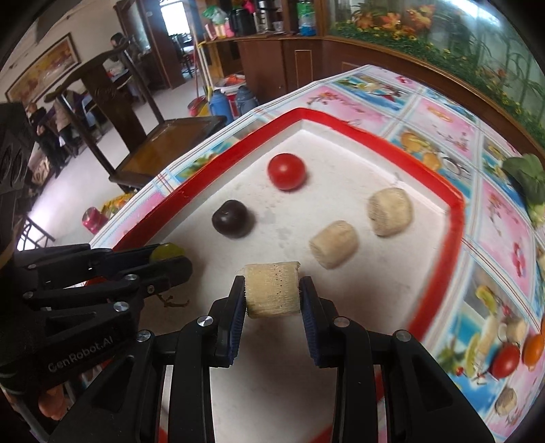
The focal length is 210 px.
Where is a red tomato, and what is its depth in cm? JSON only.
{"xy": [286, 171], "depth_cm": 15.9}
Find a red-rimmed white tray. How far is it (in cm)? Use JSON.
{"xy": [273, 394], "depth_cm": 9.9}
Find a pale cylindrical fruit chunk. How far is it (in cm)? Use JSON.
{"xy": [333, 245], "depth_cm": 12.5}
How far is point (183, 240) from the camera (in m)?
0.17
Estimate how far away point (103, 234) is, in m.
0.17
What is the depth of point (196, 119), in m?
0.79
